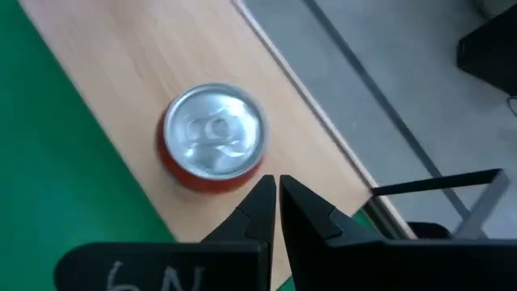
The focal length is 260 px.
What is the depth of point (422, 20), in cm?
185.3
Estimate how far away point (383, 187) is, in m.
0.288
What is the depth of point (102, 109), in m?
0.242
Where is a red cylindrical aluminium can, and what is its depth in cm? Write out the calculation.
Pixel: (212, 132)
Endpoints: (178, 97), (248, 179)
Size in pixels = √((248 − 178)² + (179 − 97)²) = 108 px
Real size ≈ 5.6 cm
Distance from the camera = focal length × real size / size in pixels = 260 × 5.6 / 108 = 13.5 cm
